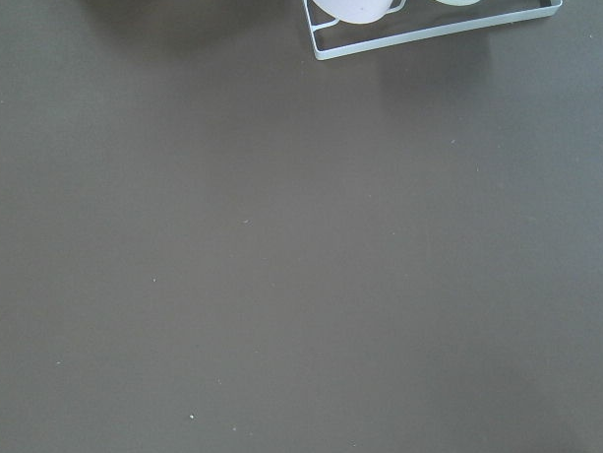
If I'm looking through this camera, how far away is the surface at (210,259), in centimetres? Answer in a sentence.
The distance between the lens and the surface at (210,259) is 40.3 centimetres.
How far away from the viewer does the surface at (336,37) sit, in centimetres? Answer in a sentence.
From where the picture was taken, the surface at (336,37) is about 42.7 centimetres away.
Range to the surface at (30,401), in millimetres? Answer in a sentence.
The distance from the camera to the surface at (30,401) is 391 millimetres.
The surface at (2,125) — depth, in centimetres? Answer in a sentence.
From where the picture was taken, the surface at (2,125) is about 42.6 centimetres away.
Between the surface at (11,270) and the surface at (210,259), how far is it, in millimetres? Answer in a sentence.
Measured point to point, the surface at (210,259) and the surface at (11,270) are 179 millimetres apart.
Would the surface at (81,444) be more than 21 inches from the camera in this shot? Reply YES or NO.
NO
